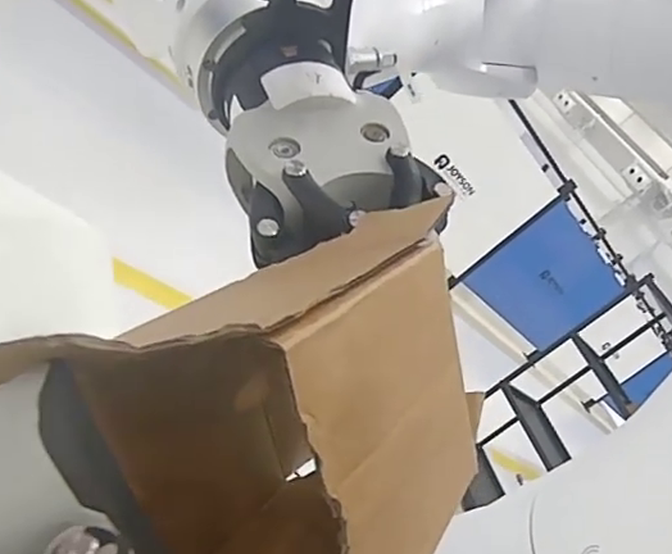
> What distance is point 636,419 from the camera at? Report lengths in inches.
14.7 inches
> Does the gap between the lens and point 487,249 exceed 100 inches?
yes
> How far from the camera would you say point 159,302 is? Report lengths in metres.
1.745 metres
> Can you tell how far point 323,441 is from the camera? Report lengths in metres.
0.117 metres
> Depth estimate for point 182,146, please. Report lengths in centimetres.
257.9 centimetres
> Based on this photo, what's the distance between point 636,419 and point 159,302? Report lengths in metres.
1.526 metres
